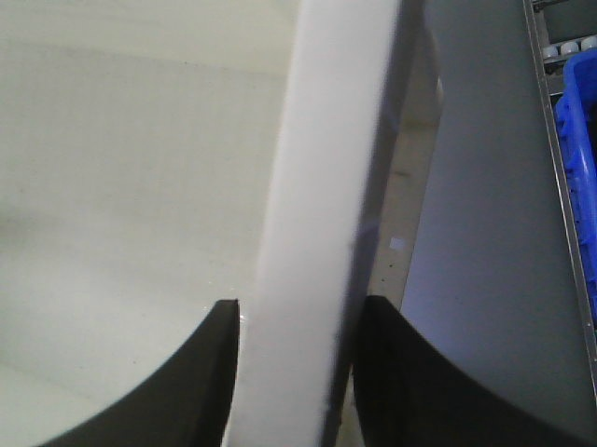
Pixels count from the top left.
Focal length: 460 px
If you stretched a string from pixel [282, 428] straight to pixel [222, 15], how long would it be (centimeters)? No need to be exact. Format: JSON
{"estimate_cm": 20}

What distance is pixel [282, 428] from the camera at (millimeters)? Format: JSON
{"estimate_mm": 63}

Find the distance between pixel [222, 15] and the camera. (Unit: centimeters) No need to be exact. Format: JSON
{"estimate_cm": 22}

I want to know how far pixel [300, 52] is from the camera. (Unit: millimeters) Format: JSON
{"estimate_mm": 80}

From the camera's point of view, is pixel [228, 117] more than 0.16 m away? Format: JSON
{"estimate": true}

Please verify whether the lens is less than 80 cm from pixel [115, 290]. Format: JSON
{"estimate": true}

